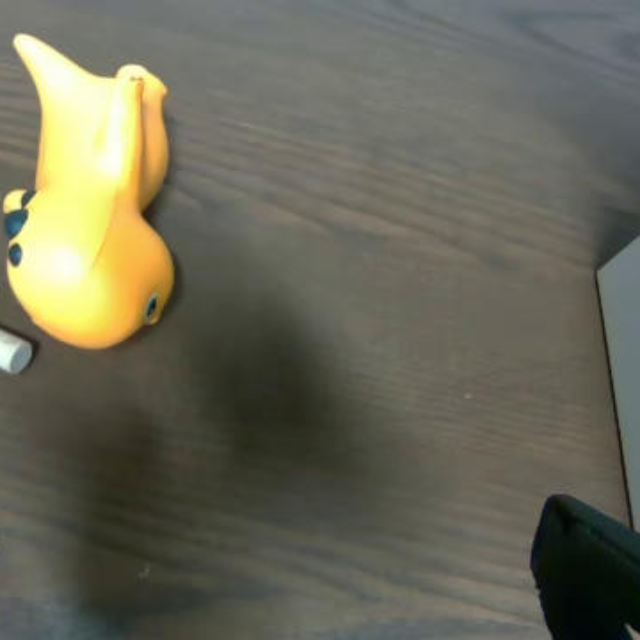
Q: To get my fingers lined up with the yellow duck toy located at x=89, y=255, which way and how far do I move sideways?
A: left 6.1 cm
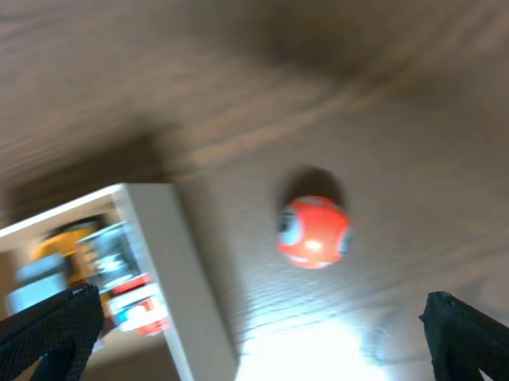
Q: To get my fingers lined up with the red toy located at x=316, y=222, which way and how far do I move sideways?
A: right 4.2 cm
